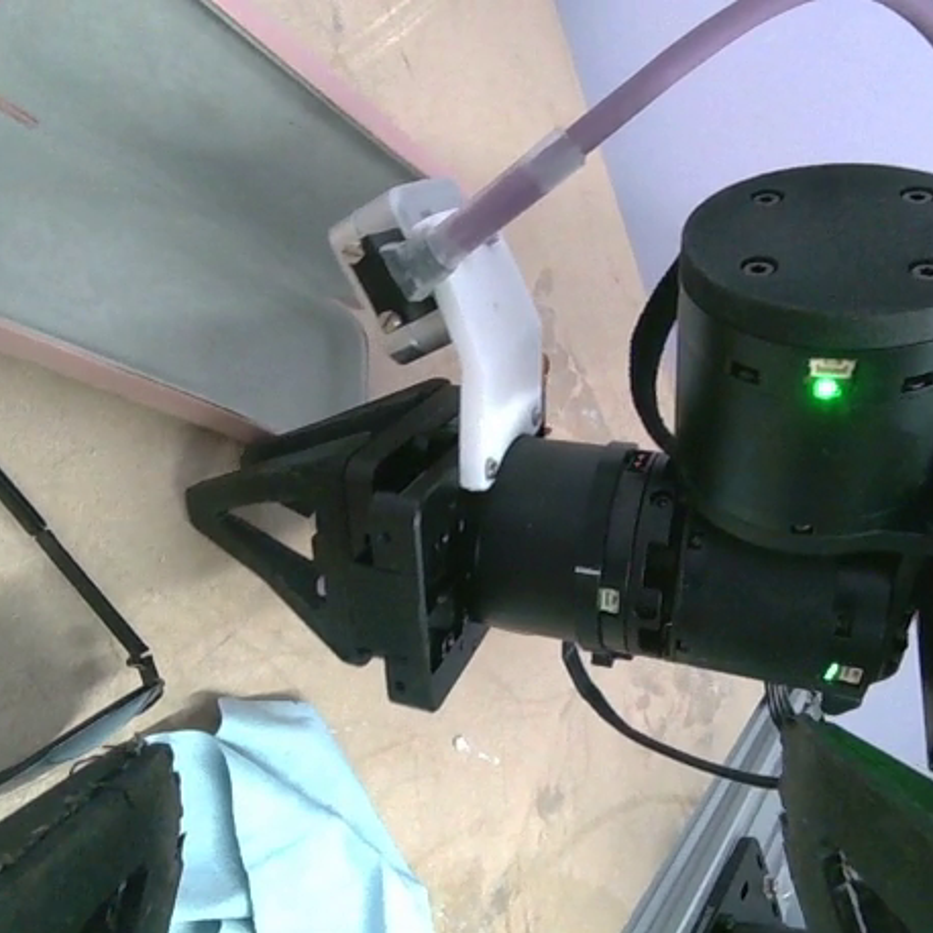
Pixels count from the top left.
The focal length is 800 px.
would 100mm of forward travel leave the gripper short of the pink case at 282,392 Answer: Yes
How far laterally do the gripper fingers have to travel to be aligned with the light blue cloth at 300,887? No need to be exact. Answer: Probably 56mm left.
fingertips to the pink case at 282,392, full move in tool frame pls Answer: Move the gripper 74mm left, 27mm down and 224mm forward.
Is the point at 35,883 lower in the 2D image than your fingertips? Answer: Yes.
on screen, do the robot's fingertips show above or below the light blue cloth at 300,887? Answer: In the picture, the robot's fingertips are above the light blue cloth at 300,887.
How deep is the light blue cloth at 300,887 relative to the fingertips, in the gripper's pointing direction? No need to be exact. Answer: About 107mm.
